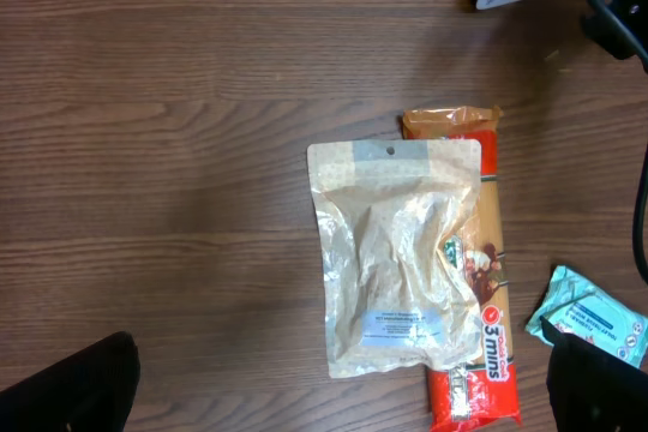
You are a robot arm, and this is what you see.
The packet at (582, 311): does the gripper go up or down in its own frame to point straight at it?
down
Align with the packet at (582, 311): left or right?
right
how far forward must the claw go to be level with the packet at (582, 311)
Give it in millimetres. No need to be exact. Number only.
244
